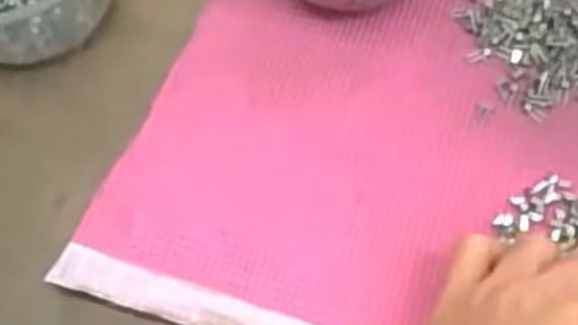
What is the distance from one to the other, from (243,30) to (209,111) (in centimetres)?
5.1

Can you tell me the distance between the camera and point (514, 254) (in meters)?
0.361

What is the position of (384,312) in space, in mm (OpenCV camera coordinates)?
(42, 65, 394)

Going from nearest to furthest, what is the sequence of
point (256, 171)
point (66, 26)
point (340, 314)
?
point (340, 314) → point (256, 171) → point (66, 26)

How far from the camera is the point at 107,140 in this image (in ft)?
1.533

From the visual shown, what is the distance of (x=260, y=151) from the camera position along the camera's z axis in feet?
1.460

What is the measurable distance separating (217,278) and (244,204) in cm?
4.0

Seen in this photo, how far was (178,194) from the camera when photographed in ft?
1.430

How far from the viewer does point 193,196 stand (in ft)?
1.426

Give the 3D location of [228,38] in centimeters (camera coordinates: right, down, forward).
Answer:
(-3.1, -6.5, 47.8)

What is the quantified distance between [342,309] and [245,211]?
0.068 meters

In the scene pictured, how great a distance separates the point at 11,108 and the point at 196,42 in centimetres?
10.0

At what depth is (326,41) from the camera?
1.548 ft

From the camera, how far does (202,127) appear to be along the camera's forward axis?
45.4 centimetres

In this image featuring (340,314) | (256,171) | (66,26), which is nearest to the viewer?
(340,314)

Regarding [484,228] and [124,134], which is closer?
[484,228]

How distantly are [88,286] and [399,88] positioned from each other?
174 millimetres

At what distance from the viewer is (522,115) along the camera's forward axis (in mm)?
434

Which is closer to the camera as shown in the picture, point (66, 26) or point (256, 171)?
point (256, 171)

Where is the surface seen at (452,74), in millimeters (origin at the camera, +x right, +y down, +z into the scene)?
(82, -44, 451)

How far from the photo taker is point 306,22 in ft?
1.567

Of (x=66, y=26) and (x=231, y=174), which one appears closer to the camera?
(x=231, y=174)
